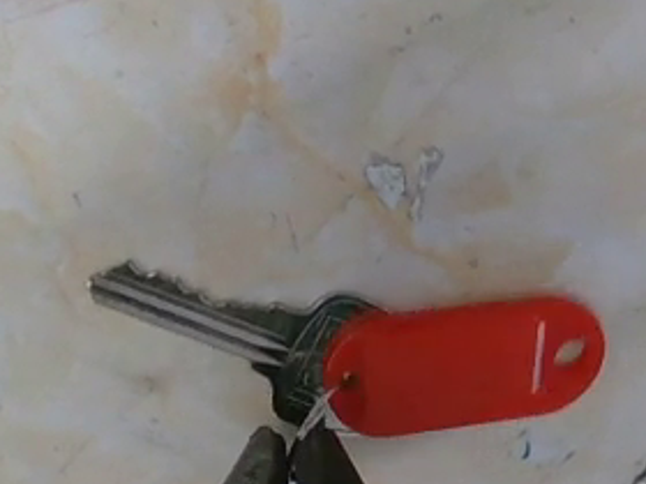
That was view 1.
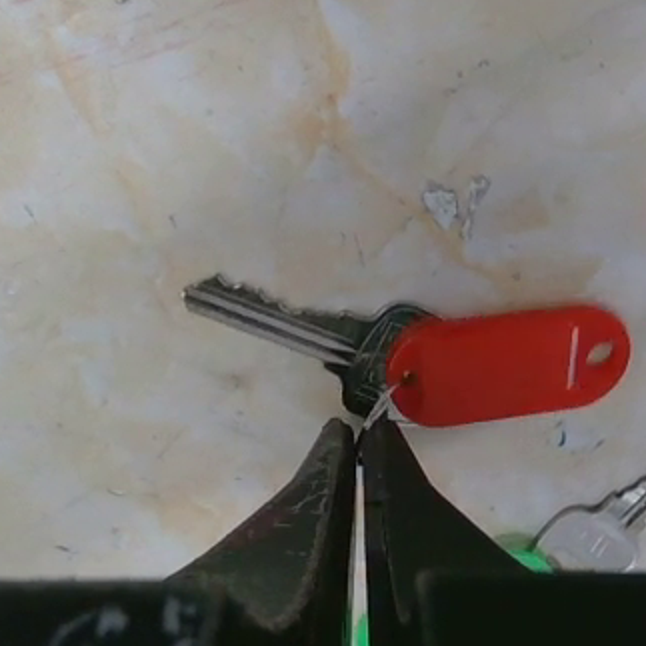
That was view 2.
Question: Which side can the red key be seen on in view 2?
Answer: Right.

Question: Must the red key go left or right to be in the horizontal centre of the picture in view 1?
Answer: Left.

